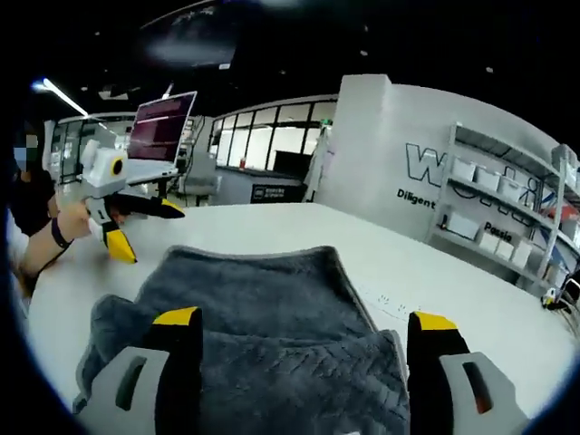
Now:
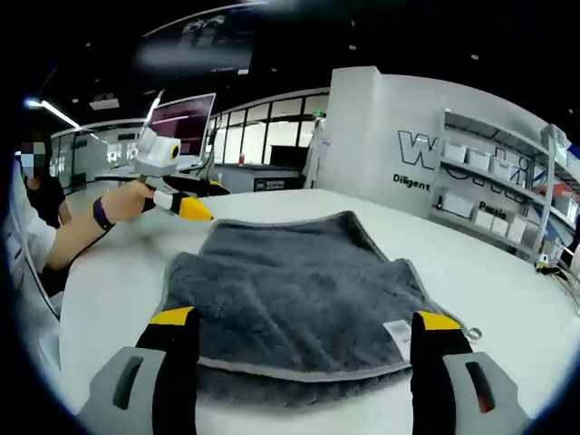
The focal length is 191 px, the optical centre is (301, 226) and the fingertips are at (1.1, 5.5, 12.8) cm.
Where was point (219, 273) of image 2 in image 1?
[137, 331]
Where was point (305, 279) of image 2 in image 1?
[238, 357]
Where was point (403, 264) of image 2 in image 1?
[386, 340]
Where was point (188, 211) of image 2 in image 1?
[115, 247]
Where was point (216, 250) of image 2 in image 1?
[156, 288]
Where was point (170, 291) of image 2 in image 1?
[94, 341]
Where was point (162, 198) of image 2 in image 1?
[94, 227]
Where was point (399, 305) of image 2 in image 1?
[360, 409]
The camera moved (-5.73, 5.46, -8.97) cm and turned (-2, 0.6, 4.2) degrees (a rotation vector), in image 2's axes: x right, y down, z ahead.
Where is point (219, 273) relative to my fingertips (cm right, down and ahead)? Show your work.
Match in image 1: (137, 331)
Lens distortion: too large to triangulate
Depth ≈ 20.1 cm
Right of the camera ≈ -9.4 cm
Down from the camera ≈ 5.4 cm
Offset = (right, down, depth) − fingertips = (-9.4, 5.4, 20.1) − (1.1, 5.5, 12.8) = (-10.5, -0.1, 7.3) cm
Between the fingers? no
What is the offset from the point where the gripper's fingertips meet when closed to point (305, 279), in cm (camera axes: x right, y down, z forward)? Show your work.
Match in image 1: (238, 357)
Lens distortion: too large to triangulate
Depth ≈ 23.3 cm
Right of the camera ≈ 0.5 cm
Down from the camera ≈ 6.7 cm
Offset = (right, down, depth) − fingertips = (0.5, 6.7, 23.3) − (1.1, 5.5, 12.8) = (-0.6, 1.2, 10.5) cm
Between the fingers? no
